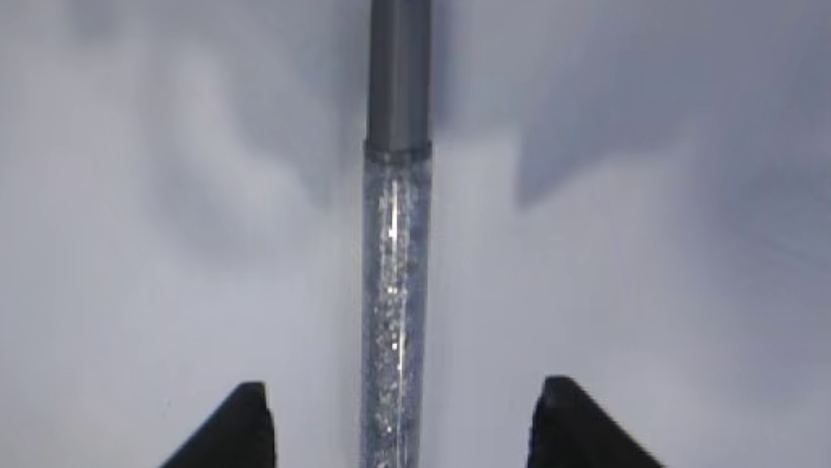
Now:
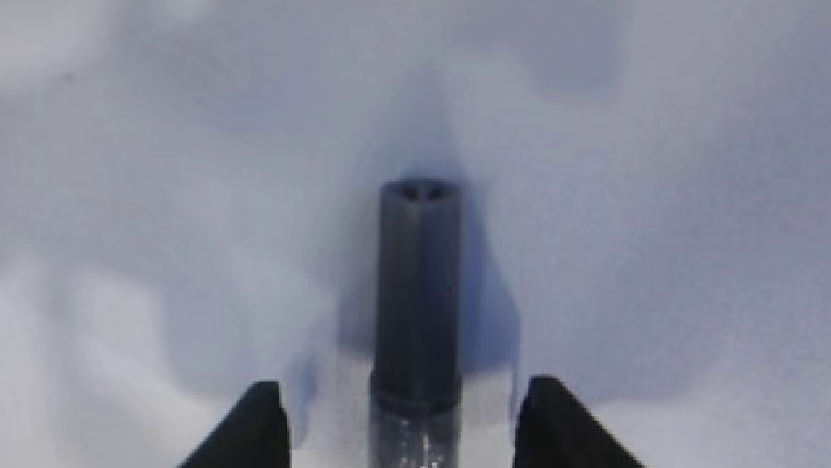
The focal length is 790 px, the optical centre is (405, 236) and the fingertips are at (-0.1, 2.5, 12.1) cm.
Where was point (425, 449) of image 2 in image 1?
[406, 191]
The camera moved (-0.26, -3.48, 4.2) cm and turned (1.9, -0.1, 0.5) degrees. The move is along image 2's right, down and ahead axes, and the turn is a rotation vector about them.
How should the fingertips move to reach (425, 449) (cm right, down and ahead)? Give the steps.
Same point in image 1: (406, 191)
Lens distortion: small
Corrected for the turn = (406, 191) rotated by (-1.9, 0.1, -0.5) degrees = (407, 217)
Shift in y = 217 - 449 = -232 px
Pixels from centre = 217 - 236 = -19 px
Depth = (focal length * move down - pixels from centre * move ahead) / shift = (790 * (-3.48) - (-19) * 4.2) / (-232) = (-2749.2 - (-79.8)) / (-232) = -2669.4 / (-232) = 11.5 cm
Right of the camera = (x - centre x) * depth / focal length = (425 - 405) * 11.5 / 790 = 0.3 cm
Down from the camera = (y - centre y) * depth / focal length = (449 - 236) * 11.5 / 790 = 3.1 cm
From the fingertips = (right, down, depth) - fingertips = (0.3, 3.1, 11.5) - (-0.1, 2.5, 12.1) = (0.4, 0.6, -0.6) cm
If I closed now, would that point be between the fingertips? yes
